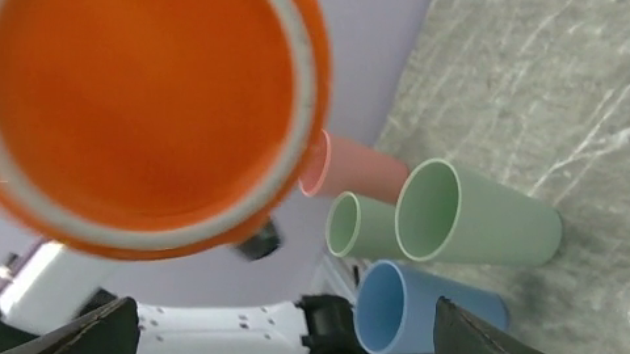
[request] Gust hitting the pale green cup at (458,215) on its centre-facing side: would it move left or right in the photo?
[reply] right
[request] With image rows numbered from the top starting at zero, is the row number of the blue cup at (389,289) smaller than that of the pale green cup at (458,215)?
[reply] no
